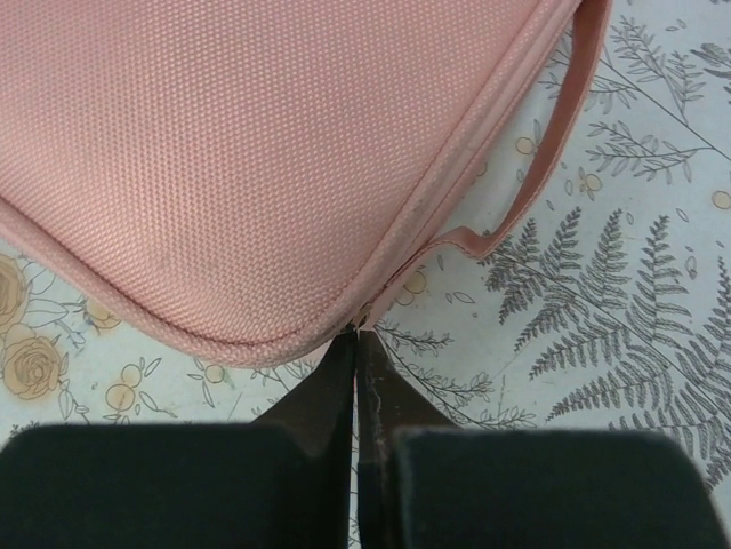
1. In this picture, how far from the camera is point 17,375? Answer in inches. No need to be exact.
8 in.
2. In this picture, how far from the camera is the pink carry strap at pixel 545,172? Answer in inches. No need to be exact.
9 in.
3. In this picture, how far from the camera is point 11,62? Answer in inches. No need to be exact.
5 in.
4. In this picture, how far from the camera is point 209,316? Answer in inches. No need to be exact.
4 in.
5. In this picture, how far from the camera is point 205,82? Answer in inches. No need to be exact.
5 in.
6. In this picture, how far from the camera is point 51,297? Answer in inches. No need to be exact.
9 in.
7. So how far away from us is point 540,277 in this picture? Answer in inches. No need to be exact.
8 in.
